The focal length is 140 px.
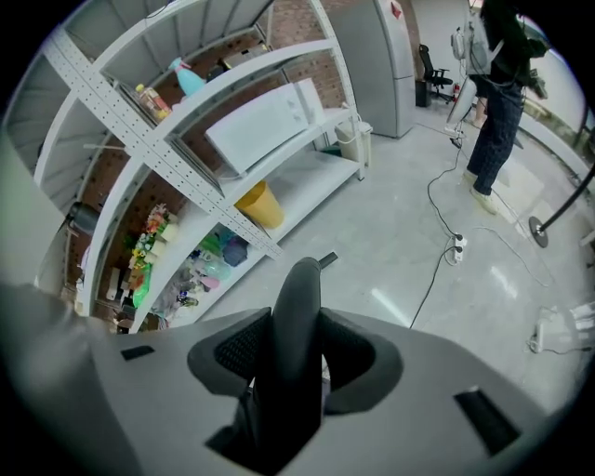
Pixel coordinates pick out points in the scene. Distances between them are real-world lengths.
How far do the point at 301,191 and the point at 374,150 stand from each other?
39.67 inches

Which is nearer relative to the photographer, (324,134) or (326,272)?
(326,272)

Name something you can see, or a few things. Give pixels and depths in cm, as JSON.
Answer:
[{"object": "hose handle", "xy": [299, 288], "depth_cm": 10.7}]

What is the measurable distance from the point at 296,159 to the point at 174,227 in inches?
49.53

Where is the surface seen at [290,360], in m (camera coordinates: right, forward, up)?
(-0.004, 0.078, -0.080)

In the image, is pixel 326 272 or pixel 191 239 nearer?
pixel 191 239

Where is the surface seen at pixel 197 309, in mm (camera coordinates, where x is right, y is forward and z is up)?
(-824, 954, -566)

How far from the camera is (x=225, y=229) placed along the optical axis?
3.813 ft

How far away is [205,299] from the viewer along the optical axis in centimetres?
95.7

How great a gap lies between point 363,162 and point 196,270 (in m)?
1.49

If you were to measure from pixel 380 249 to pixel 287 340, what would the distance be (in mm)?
901

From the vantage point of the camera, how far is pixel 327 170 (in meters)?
1.08

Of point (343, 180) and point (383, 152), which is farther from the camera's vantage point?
point (383, 152)

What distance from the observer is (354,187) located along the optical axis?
1122 millimetres

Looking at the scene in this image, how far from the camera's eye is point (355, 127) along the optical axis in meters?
0.75

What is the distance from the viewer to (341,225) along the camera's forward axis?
100.3 cm

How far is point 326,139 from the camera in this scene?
4.175 ft

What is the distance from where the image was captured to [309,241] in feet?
3.44
